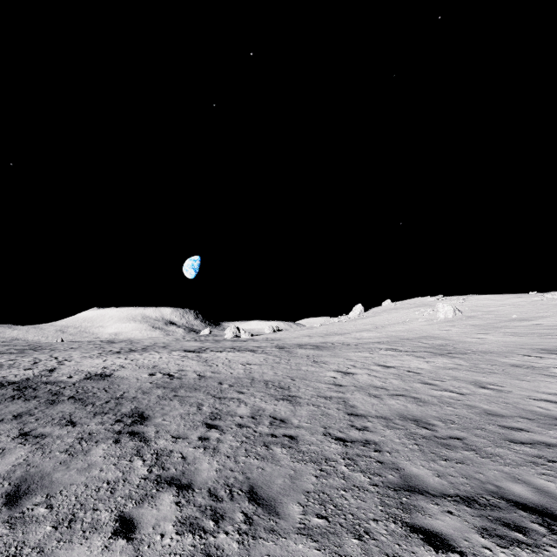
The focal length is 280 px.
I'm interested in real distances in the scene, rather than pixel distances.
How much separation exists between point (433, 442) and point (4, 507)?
8251 millimetres

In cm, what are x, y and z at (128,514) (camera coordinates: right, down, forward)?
(-220, 346, 408)

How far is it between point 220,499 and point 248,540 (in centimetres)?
105

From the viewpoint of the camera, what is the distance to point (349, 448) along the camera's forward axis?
6.36 m

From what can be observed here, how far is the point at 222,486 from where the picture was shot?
15.8 ft

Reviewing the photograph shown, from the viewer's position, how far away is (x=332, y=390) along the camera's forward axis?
470 inches

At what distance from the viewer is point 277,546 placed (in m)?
3.49

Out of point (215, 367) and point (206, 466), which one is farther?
point (215, 367)

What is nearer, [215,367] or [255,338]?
[215,367]

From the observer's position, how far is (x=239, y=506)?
14.0 ft

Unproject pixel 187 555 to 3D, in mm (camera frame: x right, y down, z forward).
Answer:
(-1090, 3322, 3338)

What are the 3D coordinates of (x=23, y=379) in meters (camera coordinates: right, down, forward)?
(-14.08, 5.61, 15.41)

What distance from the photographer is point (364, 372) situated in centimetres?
1536

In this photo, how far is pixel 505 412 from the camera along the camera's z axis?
877cm

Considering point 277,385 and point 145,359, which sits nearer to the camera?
point 277,385

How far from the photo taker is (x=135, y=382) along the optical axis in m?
14.4

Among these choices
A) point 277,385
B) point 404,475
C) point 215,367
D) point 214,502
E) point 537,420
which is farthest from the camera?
point 215,367

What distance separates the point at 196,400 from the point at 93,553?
296 inches

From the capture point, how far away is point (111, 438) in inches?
276

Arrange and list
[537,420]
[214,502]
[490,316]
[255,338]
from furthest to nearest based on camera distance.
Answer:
[255,338]
[490,316]
[537,420]
[214,502]

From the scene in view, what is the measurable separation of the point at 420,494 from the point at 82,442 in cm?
741

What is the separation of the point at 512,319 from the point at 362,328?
1970cm

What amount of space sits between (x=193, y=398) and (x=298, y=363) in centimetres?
964
